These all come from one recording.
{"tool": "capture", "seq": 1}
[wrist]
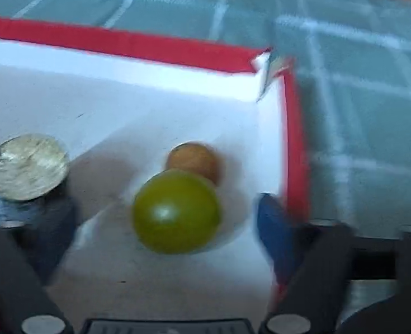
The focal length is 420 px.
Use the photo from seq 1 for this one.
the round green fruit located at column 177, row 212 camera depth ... 15 cm
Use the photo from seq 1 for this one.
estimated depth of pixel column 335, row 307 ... 7 cm
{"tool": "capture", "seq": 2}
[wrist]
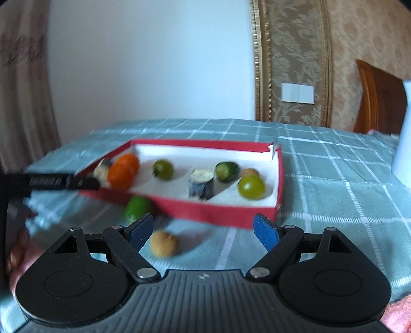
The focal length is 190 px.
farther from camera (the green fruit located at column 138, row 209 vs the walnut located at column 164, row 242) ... The green fruit
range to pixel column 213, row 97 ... 89 cm
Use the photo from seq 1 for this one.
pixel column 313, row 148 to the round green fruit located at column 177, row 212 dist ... 12 cm
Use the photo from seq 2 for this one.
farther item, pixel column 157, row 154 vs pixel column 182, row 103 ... Pixel column 182, row 103
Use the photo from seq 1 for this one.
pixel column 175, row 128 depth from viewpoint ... 23 cm
